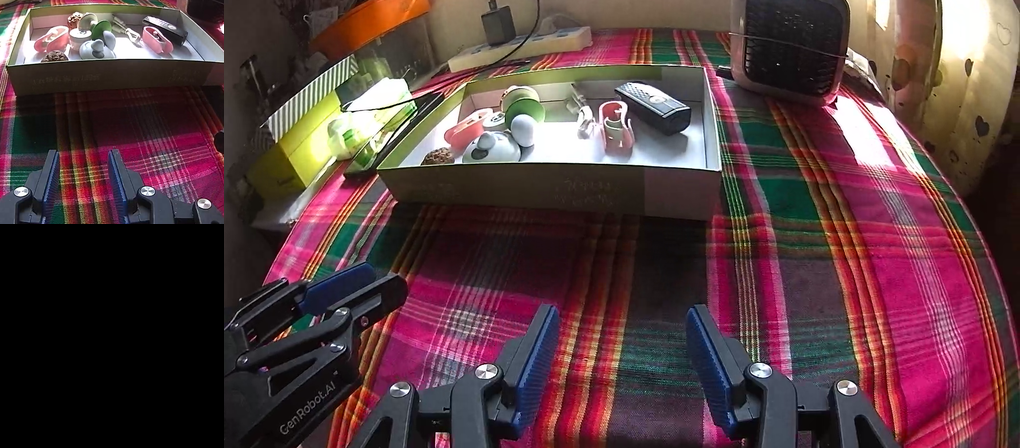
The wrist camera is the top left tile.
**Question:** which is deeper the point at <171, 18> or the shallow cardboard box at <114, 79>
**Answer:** The point at <171, 18>.

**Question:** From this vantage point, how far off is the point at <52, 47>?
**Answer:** About 20.3 cm.

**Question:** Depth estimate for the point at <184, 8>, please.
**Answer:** It's 31.3 cm away.

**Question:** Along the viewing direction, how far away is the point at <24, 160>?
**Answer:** About 12.8 cm from the camera.

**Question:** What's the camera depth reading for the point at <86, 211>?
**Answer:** Roughly 11.1 cm from the viewpoint.

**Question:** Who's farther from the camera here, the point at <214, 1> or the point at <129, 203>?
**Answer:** The more distant is the point at <214, 1>.

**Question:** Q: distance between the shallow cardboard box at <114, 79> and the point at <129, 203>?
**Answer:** approx 11.9 cm

